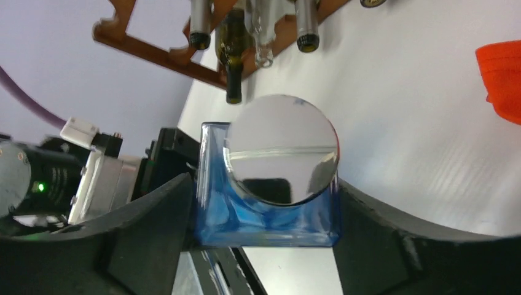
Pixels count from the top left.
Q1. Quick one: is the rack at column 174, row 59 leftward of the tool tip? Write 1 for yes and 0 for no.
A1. 1

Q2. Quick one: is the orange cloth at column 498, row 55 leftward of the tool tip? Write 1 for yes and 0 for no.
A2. 0

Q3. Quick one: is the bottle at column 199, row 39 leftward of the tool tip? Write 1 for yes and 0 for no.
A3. 1

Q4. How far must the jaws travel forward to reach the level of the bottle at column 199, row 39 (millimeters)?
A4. approx. 256 millimeters

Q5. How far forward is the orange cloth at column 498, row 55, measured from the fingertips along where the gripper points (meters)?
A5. approx. 0.045 meters

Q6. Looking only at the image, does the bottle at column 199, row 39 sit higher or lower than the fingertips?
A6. higher

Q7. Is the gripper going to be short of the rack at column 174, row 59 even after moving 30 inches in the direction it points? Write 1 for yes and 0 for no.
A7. 0

